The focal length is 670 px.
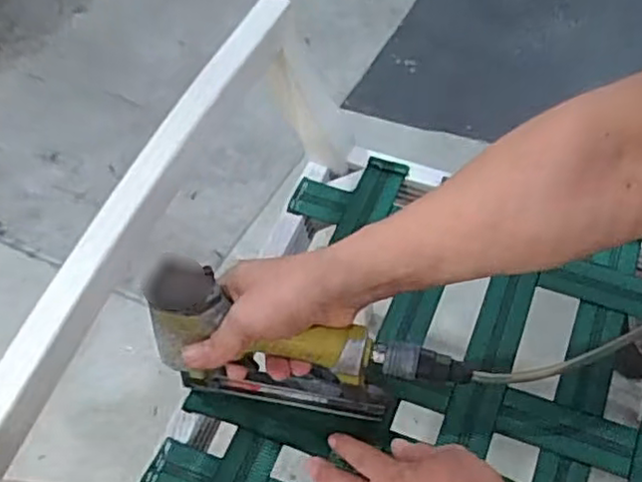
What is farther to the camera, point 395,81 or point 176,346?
point 395,81

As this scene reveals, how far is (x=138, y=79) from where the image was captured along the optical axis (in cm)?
151.8

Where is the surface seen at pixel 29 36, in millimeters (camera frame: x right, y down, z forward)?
(-644, -456, 1642)

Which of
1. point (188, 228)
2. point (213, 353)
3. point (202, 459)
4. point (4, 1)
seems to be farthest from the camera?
point (4, 1)

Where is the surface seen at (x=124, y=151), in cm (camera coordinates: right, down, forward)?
(-38.3, -17.6, 141.0)

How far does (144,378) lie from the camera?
1.11 m

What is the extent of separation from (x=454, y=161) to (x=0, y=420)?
42.17 inches

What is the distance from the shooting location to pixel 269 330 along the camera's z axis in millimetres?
506

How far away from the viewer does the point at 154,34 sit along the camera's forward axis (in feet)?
5.26

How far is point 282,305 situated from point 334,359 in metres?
0.07

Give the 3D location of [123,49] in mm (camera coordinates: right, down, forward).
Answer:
(-421, -413, 1556)

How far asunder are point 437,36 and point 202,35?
1.808 ft

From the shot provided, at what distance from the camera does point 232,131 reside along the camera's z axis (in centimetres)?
135.8

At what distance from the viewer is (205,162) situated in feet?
4.37

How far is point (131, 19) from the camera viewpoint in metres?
1.61

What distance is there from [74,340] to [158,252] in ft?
2.62

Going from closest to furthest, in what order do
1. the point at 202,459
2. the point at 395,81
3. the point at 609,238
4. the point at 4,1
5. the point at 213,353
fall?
the point at 609,238 → the point at 213,353 → the point at 202,459 → the point at 395,81 → the point at 4,1

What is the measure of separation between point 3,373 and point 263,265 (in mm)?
180

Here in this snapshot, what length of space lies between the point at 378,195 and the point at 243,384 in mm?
256

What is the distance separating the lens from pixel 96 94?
4.845 ft

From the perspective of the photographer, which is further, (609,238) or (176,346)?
(176,346)

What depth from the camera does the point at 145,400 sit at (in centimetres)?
108.3
